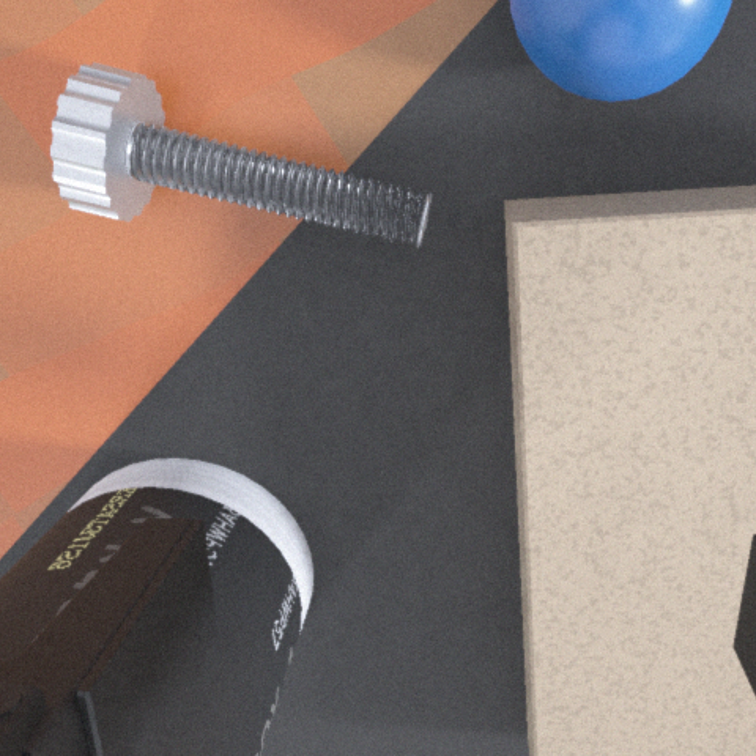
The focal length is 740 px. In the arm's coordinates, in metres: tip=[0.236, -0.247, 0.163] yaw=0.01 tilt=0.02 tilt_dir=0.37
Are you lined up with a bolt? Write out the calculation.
Bolt: pixel (136, 153)
Going straight down, the gripper lands at: (474, 427)
Error right in the picture ≈ -0.067 m
Error up in the picture ≈ 0.066 m
Picture right, in the arm's axes = (cos(yaw), sin(yaw)) = (cos(0.01), sin(0.01)) = (1.000, 0.010)
Picture up, in the arm's axes = (-sin(yaw), cos(yaw)) = (-0.010, 1.000)
Move = error right · picture right + error up · picture up = -0.067 · (1.000, 0.010) + 0.066 · (-0.010, 1.000) = (-0.068, 0.065) m
New position = tip + move = (0.236, -0.247) + (-0.068, 0.065) = (0.168, -0.182) m
Distance to move = √((-0.068)² + 0.065²) = 0.094 m
Lined up (within 0.02 m)? 0.094 ≥ 0.02, so no
